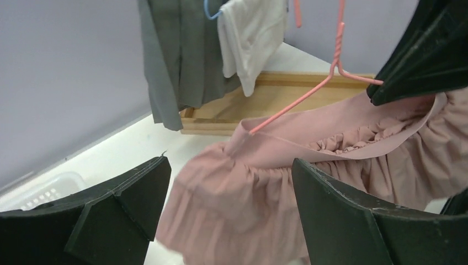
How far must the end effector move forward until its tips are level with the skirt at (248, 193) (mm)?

29 millimeters.

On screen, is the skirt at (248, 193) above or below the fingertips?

Below.

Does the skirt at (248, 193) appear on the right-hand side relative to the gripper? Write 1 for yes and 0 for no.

1

